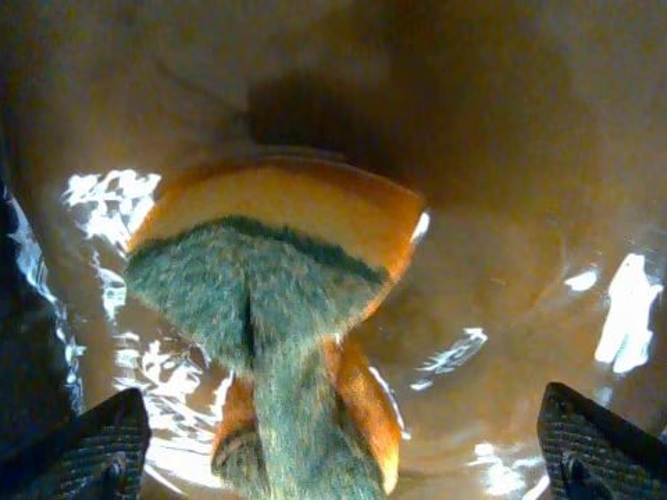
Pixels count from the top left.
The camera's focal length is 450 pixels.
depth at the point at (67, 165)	11.0 cm
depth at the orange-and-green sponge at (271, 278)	7.8 cm
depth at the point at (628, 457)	7.0 cm
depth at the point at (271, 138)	9.7 cm
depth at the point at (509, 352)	11.8 cm
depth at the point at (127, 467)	8.3 cm
